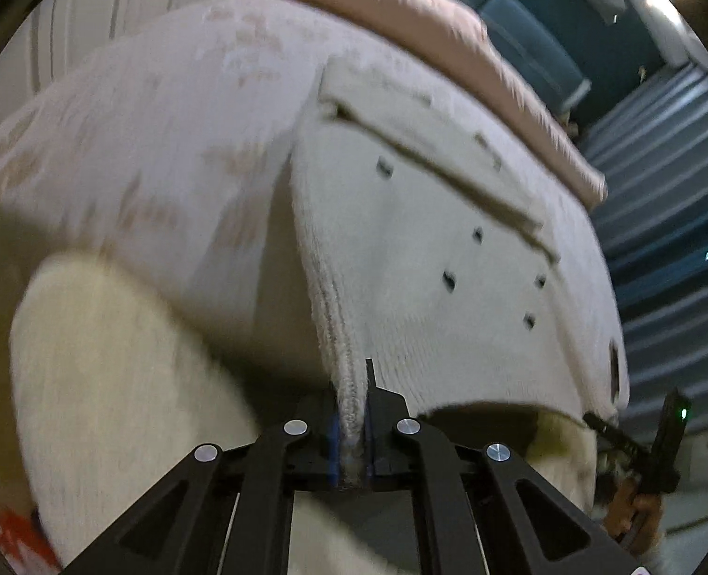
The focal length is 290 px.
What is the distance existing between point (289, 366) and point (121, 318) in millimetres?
117

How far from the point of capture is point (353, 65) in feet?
1.339

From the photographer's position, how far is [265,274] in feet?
0.635

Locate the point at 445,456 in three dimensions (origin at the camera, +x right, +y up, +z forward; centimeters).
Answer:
(2.3, -4.3, 6.2)

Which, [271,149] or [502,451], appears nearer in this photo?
[502,451]

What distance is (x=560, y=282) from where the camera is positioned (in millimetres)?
480

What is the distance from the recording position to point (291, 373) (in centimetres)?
18.0

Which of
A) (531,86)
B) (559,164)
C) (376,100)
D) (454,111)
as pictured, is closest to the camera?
(376,100)

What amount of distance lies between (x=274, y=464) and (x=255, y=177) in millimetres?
217

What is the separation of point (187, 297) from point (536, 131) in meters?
1.131

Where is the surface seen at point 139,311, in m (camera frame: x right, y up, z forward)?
(-0.135, -0.014, 0.145)

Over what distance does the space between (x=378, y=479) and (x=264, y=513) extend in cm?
3.2

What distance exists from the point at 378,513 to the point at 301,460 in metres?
0.166

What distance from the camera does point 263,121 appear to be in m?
0.248

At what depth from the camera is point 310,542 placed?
0.455 feet

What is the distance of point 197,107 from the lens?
21.4 centimetres

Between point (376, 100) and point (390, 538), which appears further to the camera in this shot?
point (376, 100)

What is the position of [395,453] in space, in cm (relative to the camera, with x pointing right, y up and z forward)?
(1.2, -4.6, 7.0)

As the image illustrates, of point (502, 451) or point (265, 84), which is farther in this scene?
point (265, 84)

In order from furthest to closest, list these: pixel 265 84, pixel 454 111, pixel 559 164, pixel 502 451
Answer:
pixel 559 164 > pixel 454 111 > pixel 265 84 > pixel 502 451

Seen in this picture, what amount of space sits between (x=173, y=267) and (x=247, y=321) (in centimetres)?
6.3

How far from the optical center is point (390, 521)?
0.172 m

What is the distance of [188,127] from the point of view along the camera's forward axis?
7.92 inches
